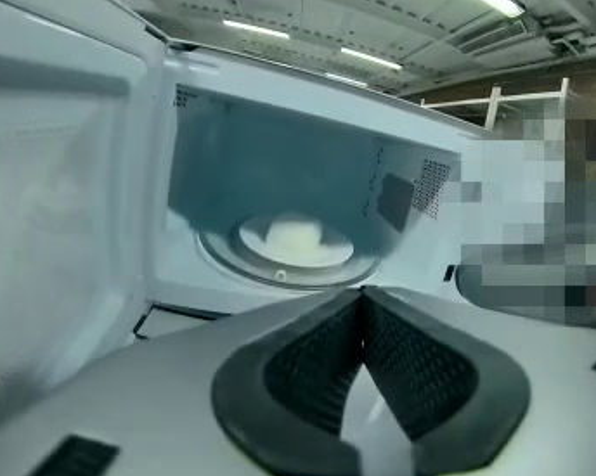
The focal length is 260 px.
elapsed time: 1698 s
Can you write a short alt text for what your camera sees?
A robot gripper points toward an open white appliance with a pale item on a plate inside.
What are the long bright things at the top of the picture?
Ceiling lights
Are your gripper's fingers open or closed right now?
The gripper looks closed, with its finger tips touching.
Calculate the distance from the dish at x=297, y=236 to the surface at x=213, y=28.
545.8 cm
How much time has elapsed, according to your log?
The elapsed time is 1698 seconds.
